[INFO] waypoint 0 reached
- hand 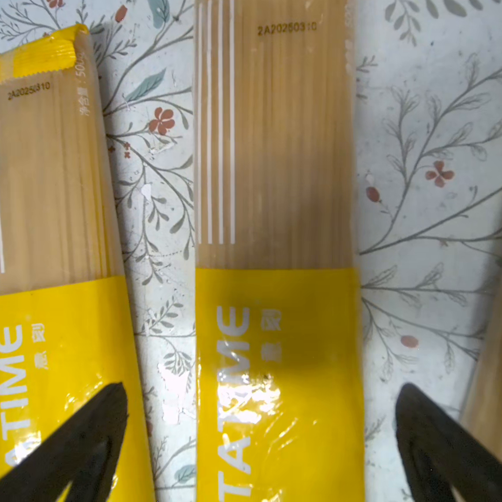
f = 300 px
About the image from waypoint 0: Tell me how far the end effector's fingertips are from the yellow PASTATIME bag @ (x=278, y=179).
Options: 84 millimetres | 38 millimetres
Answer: 84 millimetres
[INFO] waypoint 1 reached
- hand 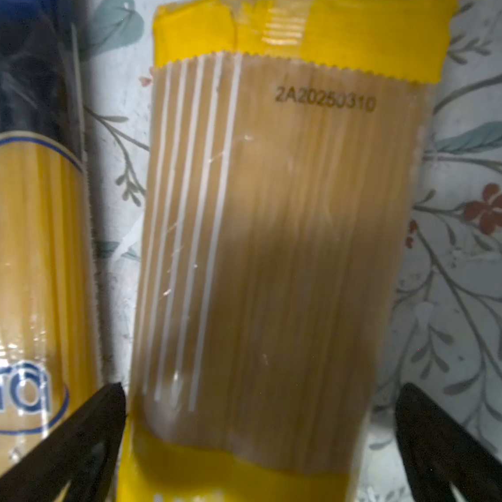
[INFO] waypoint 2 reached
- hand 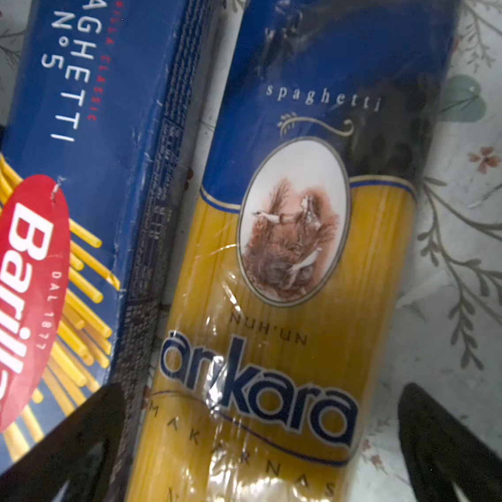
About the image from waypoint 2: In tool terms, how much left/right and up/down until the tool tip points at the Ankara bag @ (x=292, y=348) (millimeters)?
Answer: Right 12 millimetres, up 8 millimetres
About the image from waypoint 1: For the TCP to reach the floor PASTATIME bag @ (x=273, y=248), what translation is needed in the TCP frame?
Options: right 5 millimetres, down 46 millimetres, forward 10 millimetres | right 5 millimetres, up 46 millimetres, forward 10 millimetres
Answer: right 5 millimetres, up 46 millimetres, forward 10 millimetres
